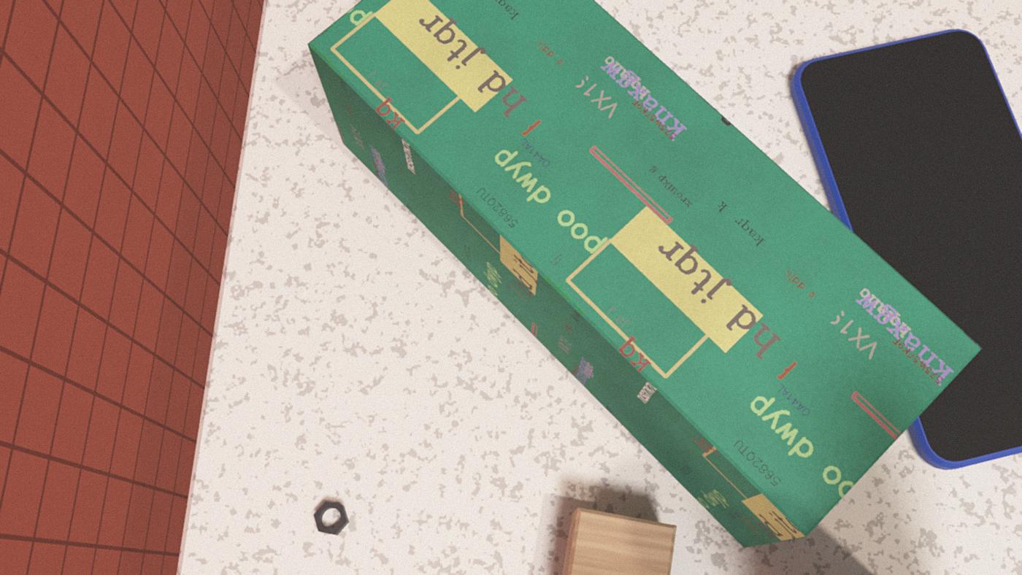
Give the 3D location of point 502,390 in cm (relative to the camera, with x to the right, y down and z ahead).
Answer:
(-0.3, 3.5, 34.2)

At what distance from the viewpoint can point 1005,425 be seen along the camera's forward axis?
1.088 ft

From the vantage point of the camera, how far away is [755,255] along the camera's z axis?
0.281 metres

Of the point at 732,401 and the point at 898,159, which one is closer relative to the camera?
the point at 732,401

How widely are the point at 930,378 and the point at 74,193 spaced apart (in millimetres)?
434

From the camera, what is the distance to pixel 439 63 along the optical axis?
0.297 meters

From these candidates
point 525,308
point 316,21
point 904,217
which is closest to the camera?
point 525,308

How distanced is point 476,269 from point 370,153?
5.3 centimetres

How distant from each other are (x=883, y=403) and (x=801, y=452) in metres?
0.026

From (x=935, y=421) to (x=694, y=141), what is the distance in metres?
0.128

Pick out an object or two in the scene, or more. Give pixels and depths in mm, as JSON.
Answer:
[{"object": "box", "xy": [644, 247], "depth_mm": 281}]

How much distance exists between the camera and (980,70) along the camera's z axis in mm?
368

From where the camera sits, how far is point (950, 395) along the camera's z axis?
0.334m

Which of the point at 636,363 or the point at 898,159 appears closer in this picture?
the point at 636,363

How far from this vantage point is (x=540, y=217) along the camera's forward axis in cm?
28.4

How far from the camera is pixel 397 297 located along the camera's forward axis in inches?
13.82

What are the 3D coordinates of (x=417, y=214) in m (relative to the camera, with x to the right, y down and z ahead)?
(-0.033, -0.025, 0.353)

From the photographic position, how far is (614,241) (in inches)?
11.09
